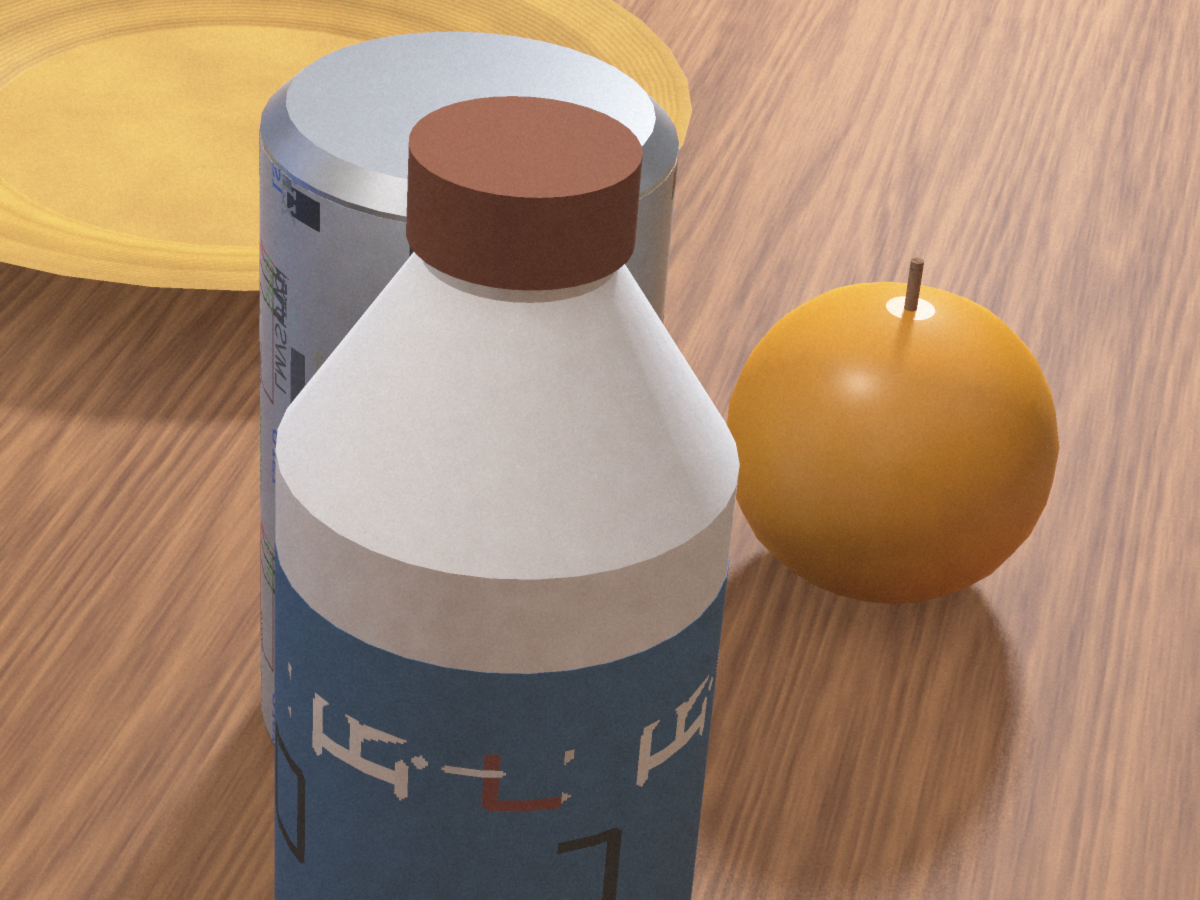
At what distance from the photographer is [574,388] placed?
0.330 metres

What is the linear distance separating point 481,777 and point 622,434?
5.1cm

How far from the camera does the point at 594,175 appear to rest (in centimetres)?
32.5

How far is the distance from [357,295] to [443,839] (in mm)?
87

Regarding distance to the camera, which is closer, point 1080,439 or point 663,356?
point 663,356

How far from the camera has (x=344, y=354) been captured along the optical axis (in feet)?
1.133

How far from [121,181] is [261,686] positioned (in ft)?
0.706

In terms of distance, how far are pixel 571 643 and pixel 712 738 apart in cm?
14.1

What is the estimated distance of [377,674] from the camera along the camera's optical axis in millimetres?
342

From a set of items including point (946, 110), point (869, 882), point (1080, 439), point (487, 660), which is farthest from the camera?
point (946, 110)

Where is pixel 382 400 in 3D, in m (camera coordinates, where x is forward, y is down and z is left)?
(0.334, -0.006, 0.028)

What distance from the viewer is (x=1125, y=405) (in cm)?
58.5

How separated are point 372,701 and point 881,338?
0.171 m

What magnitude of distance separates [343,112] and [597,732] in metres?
0.113

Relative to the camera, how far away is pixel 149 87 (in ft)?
2.245

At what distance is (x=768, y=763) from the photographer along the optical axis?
467mm

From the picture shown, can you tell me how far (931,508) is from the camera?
0.477 metres

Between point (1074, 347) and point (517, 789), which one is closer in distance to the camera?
point (517, 789)

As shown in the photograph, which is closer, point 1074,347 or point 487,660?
point 487,660

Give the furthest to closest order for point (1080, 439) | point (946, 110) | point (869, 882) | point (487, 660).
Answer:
point (946, 110)
point (1080, 439)
point (869, 882)
point (487, 660)

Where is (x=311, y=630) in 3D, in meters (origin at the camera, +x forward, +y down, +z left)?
(0.348, 0.024, 0.039)

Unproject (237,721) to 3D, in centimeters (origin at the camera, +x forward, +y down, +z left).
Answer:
(46.7, 4.9, 6.5)

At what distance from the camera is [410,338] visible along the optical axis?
1.094ft
